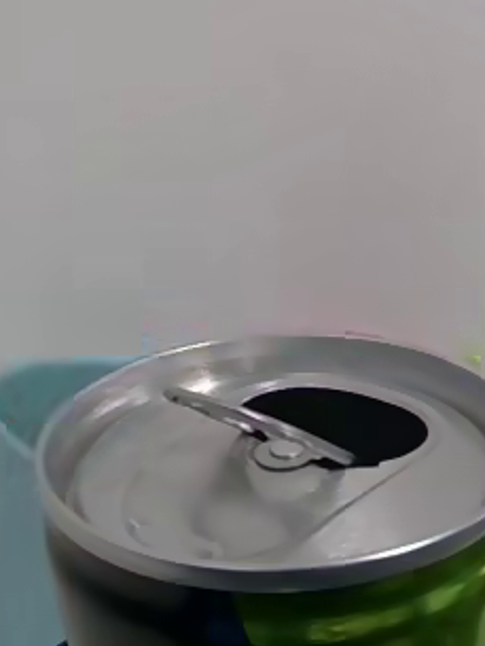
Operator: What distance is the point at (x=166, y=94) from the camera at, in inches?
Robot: Around 16.7 in.
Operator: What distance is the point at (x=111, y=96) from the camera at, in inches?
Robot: Around 16.2 in.
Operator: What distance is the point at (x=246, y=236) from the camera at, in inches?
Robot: Around 18.3 in.
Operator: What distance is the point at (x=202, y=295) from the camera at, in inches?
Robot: Around 18.3 in.
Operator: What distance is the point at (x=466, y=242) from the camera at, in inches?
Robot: Around 21.1 in.
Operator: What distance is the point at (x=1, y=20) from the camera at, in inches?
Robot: Around 15.0 in.
